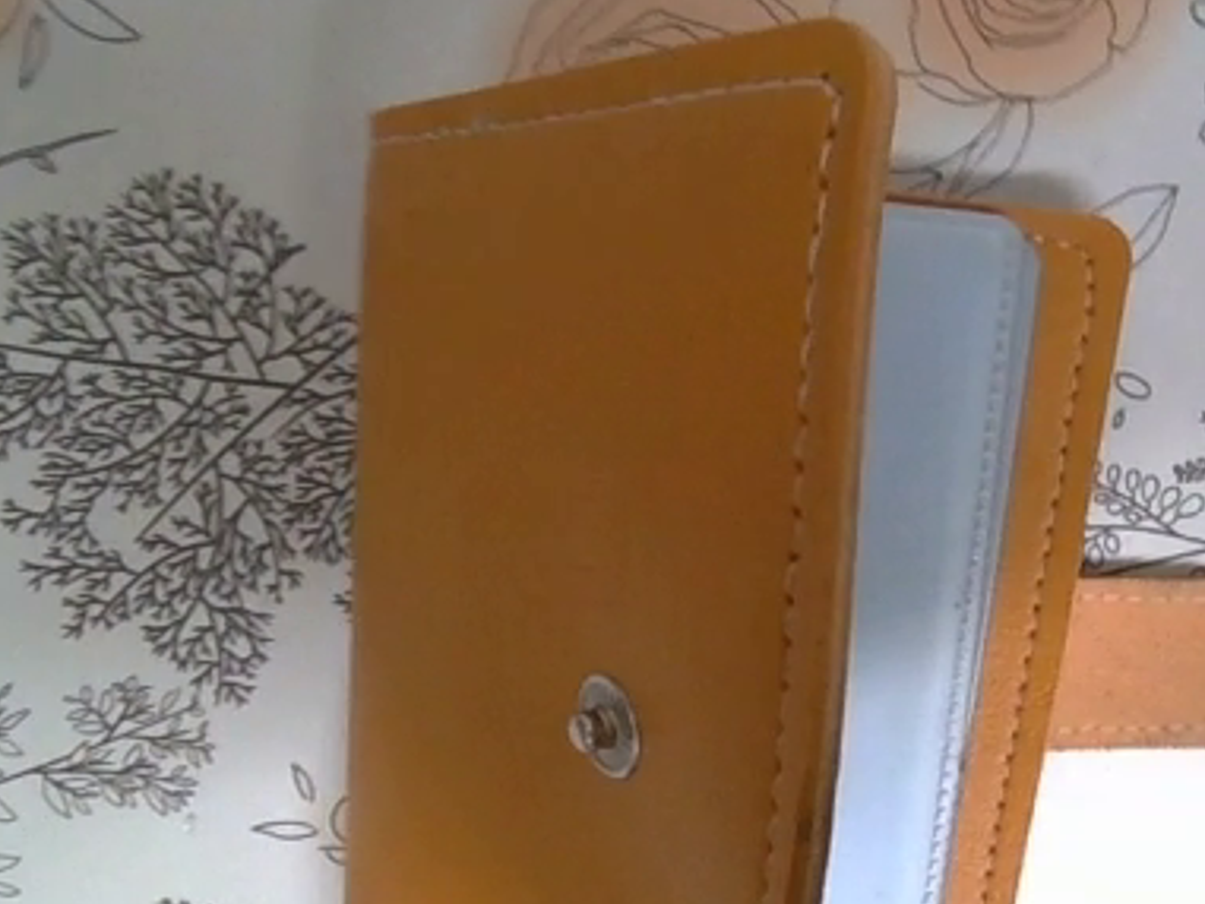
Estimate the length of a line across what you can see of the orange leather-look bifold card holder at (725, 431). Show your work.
Actual span ≈ 8.0 cm
Opposite edges: (358, 550), (1075, 573)
Span in pixels = sqrt((1075 - 358)^2 + (573 - 550)^2) = 717 px
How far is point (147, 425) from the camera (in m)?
0.142
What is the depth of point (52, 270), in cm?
13.9
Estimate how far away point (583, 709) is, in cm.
10.4
